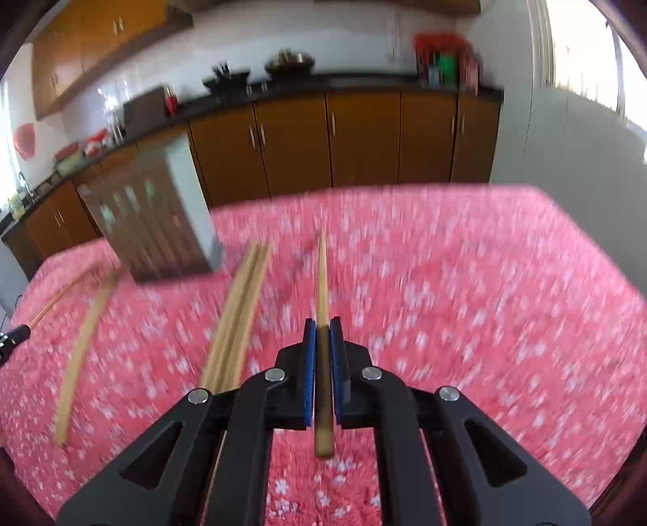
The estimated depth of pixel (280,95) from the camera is 107.5 cm.
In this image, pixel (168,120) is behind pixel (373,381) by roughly 102.2 cm.
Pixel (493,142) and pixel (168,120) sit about 210.7 cm from each other.
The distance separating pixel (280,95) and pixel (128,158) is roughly 102.9 cm.
